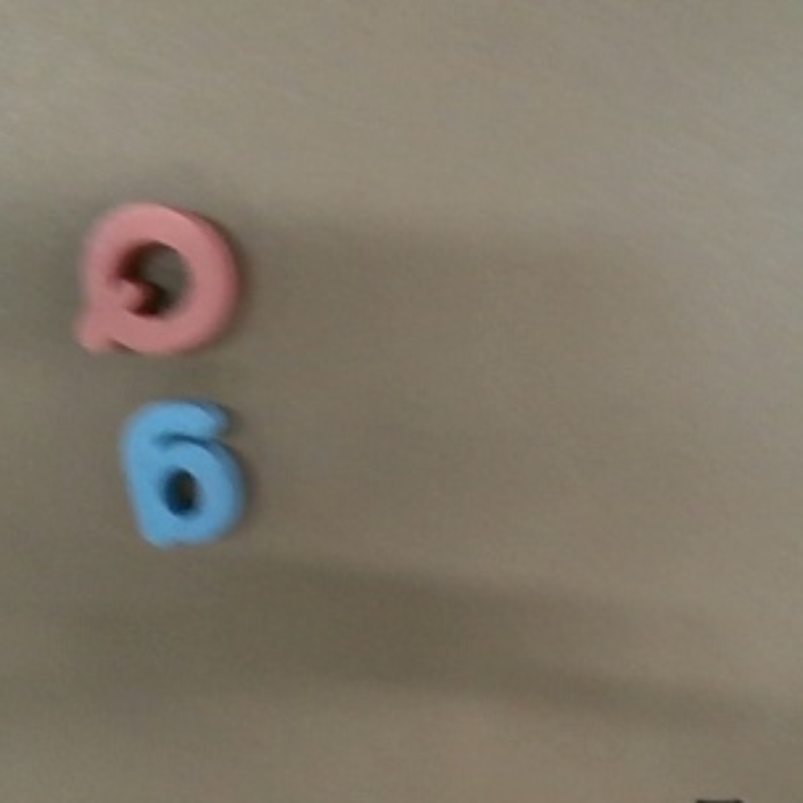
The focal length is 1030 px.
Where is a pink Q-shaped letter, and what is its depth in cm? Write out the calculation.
Position in the image: (122, 320)
Endpoints: (83, 275), (238, 283)
Size in the image = √((238 − 83)² + (283 − 275)²) = 155 px
Physical size ≈ 3.5 cm
Distance from the camera = focal length × physical size ÷ size in the image = 1030 × 3.5 ÷ 155 = 23.3 cm
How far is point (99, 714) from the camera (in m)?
0.257
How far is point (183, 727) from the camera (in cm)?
25.5
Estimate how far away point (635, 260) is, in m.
0.219
